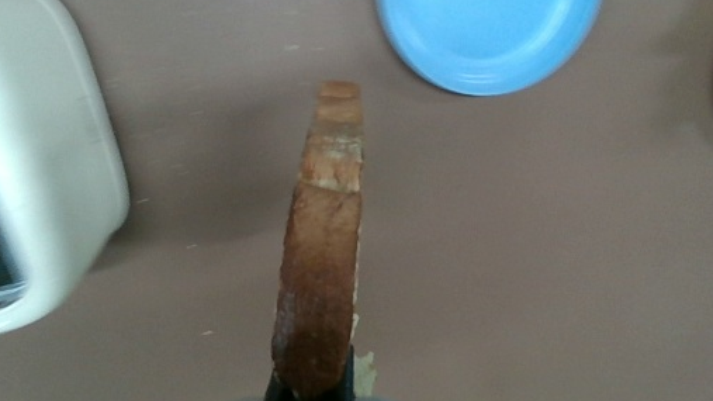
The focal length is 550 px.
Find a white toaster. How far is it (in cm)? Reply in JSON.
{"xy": [11, 196], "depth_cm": 32.8}
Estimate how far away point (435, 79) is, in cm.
48.7
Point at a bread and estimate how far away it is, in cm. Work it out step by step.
Location: (318, 275)
Edge pixels: (285, 237), (358, 245)
Apparent size = √((358 − 285)² + (245 − 237)²) = 73 px
True size ≈ 1.6 cm
Distance = focal length × true size / apparent size = 550 × 1.6 / 73 = 12.1 cm
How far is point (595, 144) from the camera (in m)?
0.553
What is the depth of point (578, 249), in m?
0.592
